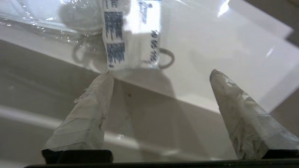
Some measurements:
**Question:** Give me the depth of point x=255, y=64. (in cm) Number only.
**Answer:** 32.3

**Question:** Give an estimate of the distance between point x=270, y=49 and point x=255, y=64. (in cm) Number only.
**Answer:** 3.9

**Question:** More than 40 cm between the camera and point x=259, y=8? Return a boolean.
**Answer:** false

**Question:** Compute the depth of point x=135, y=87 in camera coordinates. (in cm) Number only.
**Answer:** 33.8

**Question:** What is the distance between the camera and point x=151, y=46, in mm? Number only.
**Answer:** 240

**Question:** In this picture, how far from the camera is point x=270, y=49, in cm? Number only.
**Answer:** 30.5

